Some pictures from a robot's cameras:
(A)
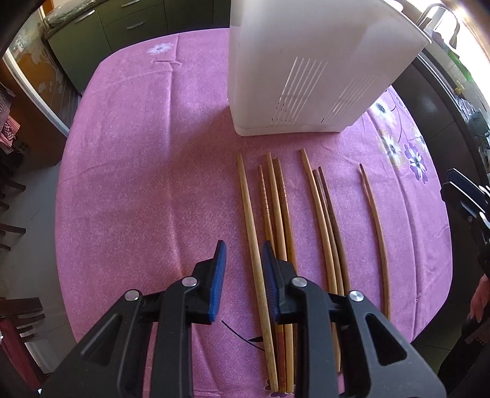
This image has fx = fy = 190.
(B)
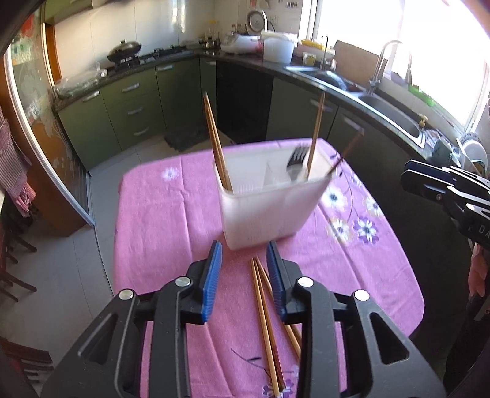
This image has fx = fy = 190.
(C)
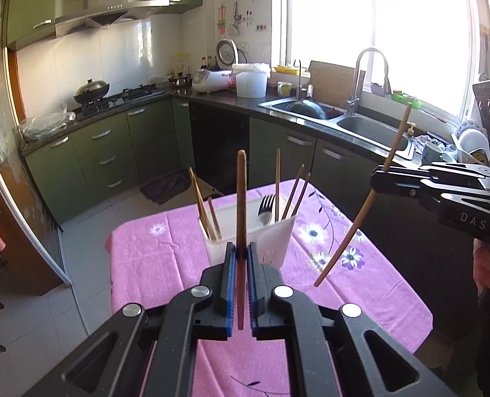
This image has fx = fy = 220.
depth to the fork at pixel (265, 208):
36.6 cm
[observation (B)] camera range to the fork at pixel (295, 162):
25.3 cm
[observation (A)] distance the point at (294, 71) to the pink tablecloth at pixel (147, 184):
14.7 cm
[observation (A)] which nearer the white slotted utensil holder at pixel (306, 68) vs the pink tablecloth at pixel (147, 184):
the white slotted utensil holder
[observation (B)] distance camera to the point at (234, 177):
23.7 cm
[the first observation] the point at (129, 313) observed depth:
5.4 cm
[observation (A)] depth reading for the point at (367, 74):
9.4 cm
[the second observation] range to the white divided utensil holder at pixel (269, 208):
22.0 cm
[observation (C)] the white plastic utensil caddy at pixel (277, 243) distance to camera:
34.5 cm
